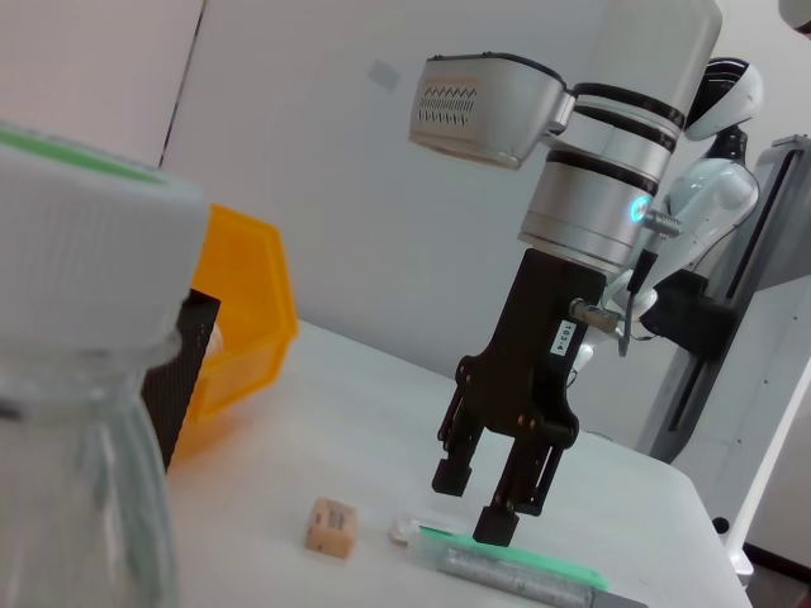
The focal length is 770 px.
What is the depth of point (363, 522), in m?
0.420
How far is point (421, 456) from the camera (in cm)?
53.9
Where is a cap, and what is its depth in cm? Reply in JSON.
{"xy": [122, 221], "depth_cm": 7.6}
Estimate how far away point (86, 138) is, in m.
0.677
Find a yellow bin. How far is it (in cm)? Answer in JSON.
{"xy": [241, 269], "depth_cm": 50.0}
